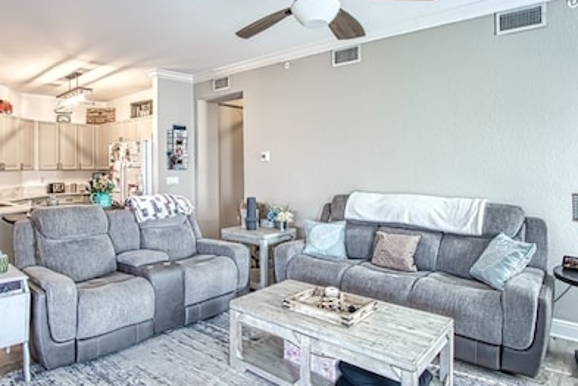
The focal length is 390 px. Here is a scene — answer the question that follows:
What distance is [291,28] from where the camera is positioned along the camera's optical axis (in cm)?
392

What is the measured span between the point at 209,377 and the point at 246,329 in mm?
727

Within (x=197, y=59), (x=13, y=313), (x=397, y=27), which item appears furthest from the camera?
(x=197, y=59)

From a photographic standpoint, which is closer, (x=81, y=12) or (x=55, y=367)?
(x=55, y=367)

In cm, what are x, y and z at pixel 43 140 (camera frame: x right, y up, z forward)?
(-423, 90, 638)

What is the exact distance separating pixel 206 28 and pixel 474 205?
298 cm

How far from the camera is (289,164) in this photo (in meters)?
4.86

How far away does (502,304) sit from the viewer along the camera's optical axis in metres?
2.70

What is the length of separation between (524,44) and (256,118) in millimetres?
2946

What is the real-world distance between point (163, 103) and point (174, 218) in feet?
7.67

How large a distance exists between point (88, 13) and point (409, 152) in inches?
128

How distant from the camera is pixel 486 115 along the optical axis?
3.58 metres

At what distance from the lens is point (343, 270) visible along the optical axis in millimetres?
3366

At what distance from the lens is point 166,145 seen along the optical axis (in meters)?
5.50

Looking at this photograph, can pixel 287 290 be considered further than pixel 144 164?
No

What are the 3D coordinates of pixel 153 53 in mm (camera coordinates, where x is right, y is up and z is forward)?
(-1642, 1679, 4550)

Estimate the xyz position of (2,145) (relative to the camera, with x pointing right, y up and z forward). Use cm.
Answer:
(-436, 73, 558)

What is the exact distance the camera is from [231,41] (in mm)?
4303

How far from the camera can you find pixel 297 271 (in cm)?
358

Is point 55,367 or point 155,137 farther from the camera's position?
point 155,137

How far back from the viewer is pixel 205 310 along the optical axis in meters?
3.40

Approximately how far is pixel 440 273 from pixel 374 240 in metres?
0.64

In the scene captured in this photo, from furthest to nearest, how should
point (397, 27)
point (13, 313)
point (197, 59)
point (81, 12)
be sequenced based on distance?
point (197, 59), point (397, 27), point (81, 12), point (13, 313)
